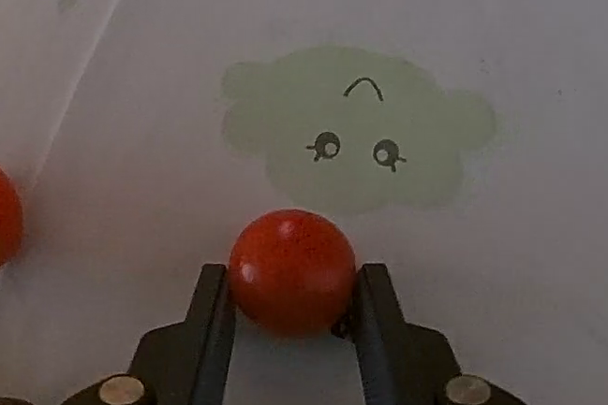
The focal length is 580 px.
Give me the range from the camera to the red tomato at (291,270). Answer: 4.2 inches
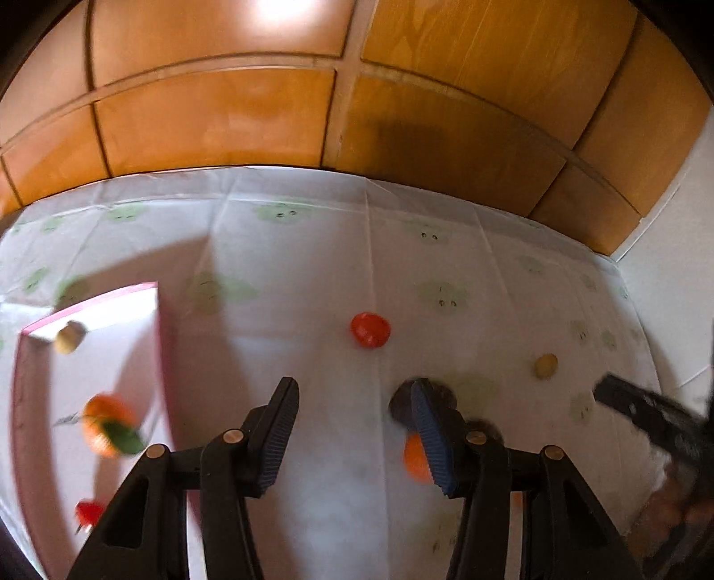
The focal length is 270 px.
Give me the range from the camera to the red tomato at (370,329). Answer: 7.8 inches
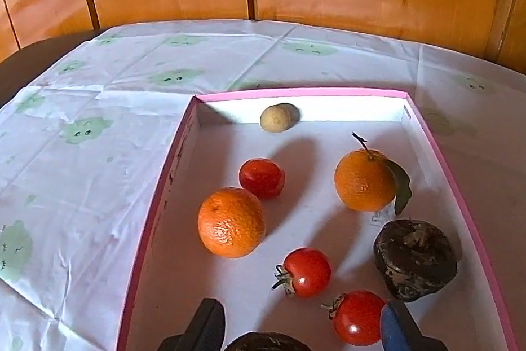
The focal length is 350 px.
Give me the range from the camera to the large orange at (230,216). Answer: 7.1 inches
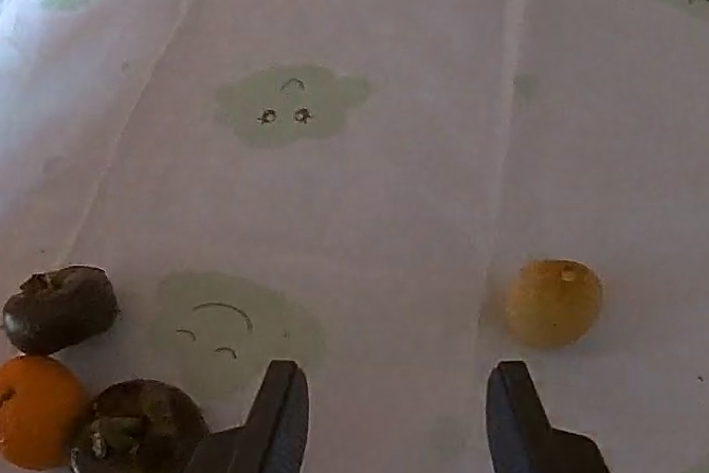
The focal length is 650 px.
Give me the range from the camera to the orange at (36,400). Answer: 7.0 inches
